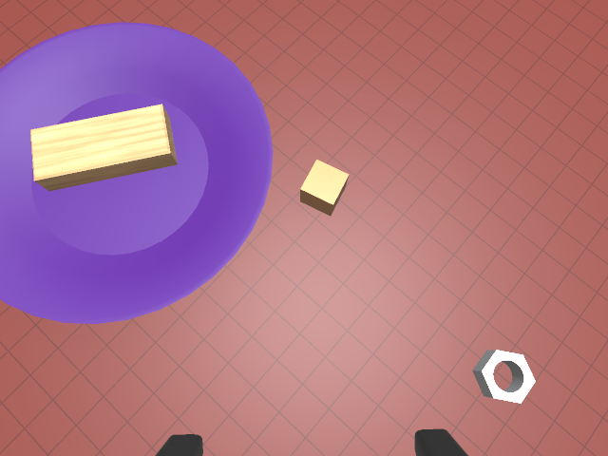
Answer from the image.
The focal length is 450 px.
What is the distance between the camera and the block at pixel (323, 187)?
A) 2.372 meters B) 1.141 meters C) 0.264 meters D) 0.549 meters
C

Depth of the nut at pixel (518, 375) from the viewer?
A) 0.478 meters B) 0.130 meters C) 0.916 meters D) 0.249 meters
D

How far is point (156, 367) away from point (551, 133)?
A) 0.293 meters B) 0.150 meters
A

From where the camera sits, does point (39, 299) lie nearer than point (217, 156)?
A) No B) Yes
B

